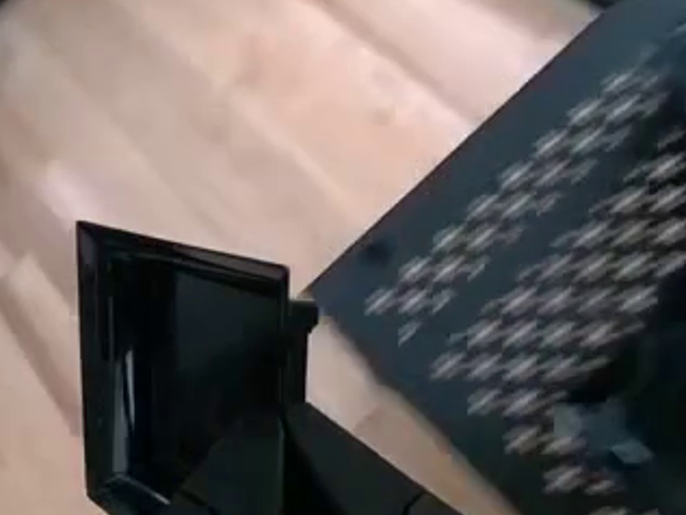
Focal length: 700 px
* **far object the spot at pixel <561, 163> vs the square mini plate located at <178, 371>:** the spot at pixel <561, 163>
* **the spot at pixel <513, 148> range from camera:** 263mm
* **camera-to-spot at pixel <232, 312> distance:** 120mm
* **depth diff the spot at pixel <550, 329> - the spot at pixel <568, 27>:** -218mm
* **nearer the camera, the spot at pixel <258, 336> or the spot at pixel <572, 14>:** the spot at pixel <258, 336>
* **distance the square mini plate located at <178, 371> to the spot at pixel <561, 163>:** 174mm
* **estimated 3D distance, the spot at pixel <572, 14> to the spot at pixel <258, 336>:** 405mm
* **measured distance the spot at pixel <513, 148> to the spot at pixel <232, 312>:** 169mm
